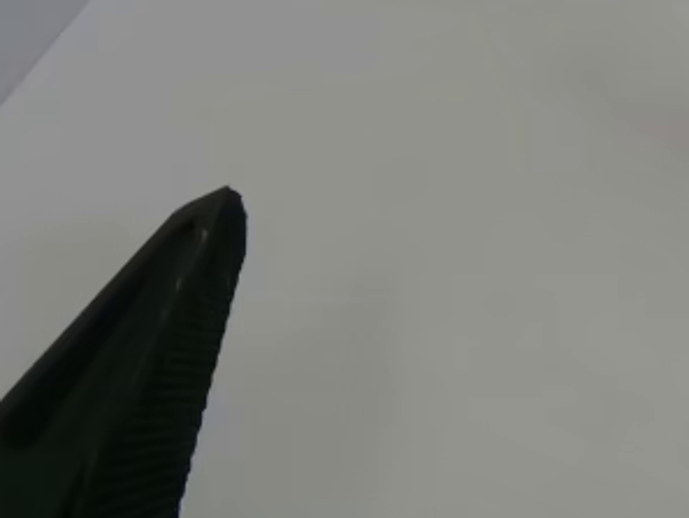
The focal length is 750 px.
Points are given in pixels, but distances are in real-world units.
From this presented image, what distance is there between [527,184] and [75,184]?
0.721ft

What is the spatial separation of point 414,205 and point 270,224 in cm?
6.6

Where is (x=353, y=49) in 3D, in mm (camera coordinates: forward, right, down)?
(458, 7, -127)

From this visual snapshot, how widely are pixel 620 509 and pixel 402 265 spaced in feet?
0.44

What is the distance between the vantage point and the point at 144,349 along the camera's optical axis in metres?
0.09

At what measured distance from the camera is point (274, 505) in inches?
9.79

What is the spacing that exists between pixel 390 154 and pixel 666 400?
184mm

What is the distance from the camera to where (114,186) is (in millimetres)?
381

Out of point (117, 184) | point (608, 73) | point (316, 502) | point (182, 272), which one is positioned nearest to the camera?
point (182, 272)

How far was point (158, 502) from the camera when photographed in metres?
0.09

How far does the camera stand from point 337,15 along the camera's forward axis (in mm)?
491

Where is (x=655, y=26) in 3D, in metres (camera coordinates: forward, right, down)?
(0.444, 0.195, -0.146)

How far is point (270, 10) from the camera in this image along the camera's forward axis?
50.4 cm

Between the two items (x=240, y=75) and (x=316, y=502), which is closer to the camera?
(x=316, y=502)

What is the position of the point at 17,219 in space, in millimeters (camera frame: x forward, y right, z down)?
(371, -149, -19)

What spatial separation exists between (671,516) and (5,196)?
328 mm

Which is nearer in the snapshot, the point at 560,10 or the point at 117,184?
the point at 117,184

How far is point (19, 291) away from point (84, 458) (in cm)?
28.2

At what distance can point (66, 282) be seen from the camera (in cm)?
33.6

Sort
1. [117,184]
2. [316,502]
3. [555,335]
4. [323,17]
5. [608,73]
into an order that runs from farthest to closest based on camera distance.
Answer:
[323,17]
[608,73]
[117,184]
[555,335]
[316,502]

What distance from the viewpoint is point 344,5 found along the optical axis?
501 mm

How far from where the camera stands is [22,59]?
1.531 ft

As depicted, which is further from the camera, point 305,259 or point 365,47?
point 365,47
